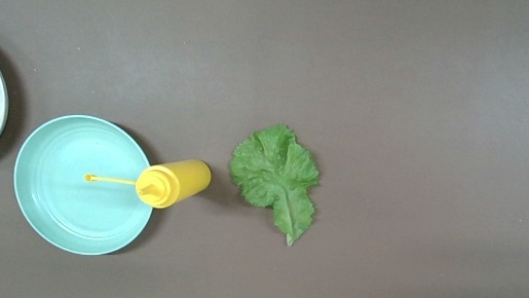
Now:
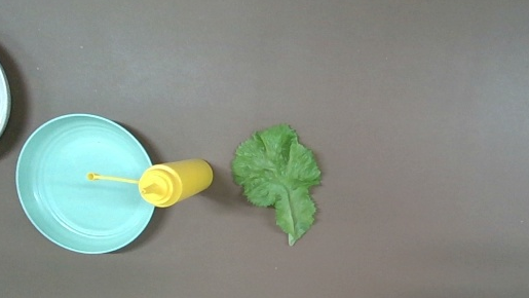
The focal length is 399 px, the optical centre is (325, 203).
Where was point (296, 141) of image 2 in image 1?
[294, 141]
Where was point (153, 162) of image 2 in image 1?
[151, 163]
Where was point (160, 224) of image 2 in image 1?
[158, 225]
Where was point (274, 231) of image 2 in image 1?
[273, 232]
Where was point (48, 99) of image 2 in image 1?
[46, 100]
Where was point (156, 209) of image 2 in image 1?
[154, 210]
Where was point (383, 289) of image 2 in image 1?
[382, 289]
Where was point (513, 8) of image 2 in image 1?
[510, 7]
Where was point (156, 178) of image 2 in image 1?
[153, 179]
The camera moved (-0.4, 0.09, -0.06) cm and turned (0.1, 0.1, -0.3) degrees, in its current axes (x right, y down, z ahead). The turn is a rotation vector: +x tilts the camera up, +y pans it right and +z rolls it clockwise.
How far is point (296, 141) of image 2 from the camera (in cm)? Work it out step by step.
In image 1: (294, 141)
Lens distortion: small
Corrected for the turn = (294, 141) rotated by (-0.1, -0.1, 0.3) degrees = (294, 142)
Parallax in x = 294 - 296 = -2 px, too small to triangulate
Depth: about 55.7 cm
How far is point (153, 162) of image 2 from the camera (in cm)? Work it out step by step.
In image 1: (151, 163)
Lens distortion: small
Corrected for the turn = (151, 163) rotated by (-0.1, -0.1, 0.3) degrees = (150, 163)
Parallax in x = 150 - 153 = -3 px, too small to triangulate
Depth: about 57.4 cm
